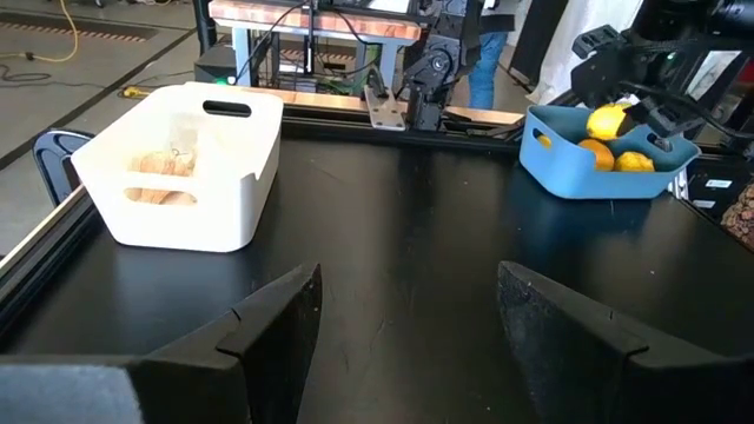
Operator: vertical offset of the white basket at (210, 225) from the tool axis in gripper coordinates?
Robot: 6.4 centimetres down
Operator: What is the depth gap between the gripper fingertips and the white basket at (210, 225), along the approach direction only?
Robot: 20.7 centimetres
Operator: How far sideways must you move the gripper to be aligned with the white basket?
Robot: 15.6 centimetres left
